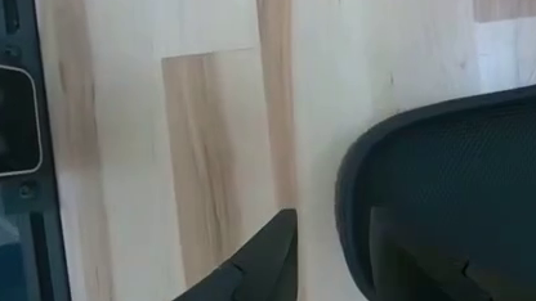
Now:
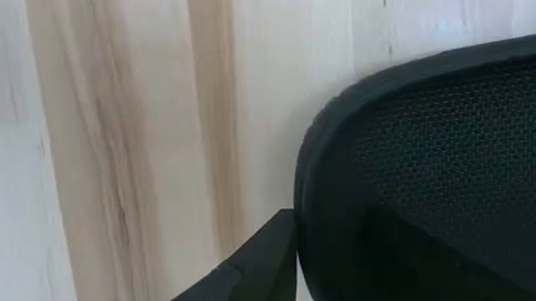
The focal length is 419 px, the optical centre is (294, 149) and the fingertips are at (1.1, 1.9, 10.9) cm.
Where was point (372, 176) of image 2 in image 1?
[392, 191]
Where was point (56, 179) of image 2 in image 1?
[176, 200]
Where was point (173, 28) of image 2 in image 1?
[254, 103]
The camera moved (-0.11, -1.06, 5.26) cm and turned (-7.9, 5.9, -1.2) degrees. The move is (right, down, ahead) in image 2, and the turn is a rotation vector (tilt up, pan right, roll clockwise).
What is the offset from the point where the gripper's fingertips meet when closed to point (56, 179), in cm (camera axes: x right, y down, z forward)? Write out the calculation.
In image 1: (176, 200)
Lens distortion: small
Without the rotation = (176, 200) rotated by (7.9, -5.9, 1.2) degrees = (128, 140)
Disparity in x = 128 − 56 = 72 px
Pixels from centre = 128 − 294 = -166 px
Depth = (focal length × move right − pixels from centre × move ahead) / disparity = (419 × (-0.11) − (-166) × 5.26) / 72 = (-46.09 − (-873.16)) / 72 = 827.07 / 72 = 11.5 cm
Right of the camera = (x − centre x) × depth / focal length = (56 − 294) × 11.5 / 419 = -6.5 cm
Down from the camera = (y − centre y) × depth / focal length = (179 − 149) × 11.5 / 419 = 0.8 cm
From the fingertips = (right, down, depth) − fingertips = (-6.5, 0.8, 11.5) − (1.1, 1.9, 10.9) = (-7.6, -1.1, 0.6) cm
If I closed now, would that point be between the fingertips? no
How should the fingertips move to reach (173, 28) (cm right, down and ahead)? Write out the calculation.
In image 1: (254, 103)
Lens distortion: small
Without the rotation = (254, 103) rotated by (7.9, -5.9, 1.2) degrees = (210, 41)
Disparity in x = 210 − 173 = 37 px
Pixels from centre = 210 − 294 = -84 px
Depth = (focal length × move right − pixels from centre × move ahead) / disparity = (419 × (-0.11) − (-84) × 5.26) / 37 = (-46.09 − (-441.84)) / 37 = 395.75 / 37 = 10.7 cm
Right of the camera = (x − centre x) × depth / focal length = (173 − 294) × 10.7 / 419 = -3.1 cm
Down from the camera = (y − centre y) × depth / focal length = (28 − 149) × 10.7 / 419 = -3.1 cm
From the fingertips = (right, down, depth) − fingertips = (-3.1, -3.1, 10.7) − (1.1, 1.9, 10.9) = (-4.2, -5.0, -0.2) cm
If I closed now, would that point be between the fingertips? no
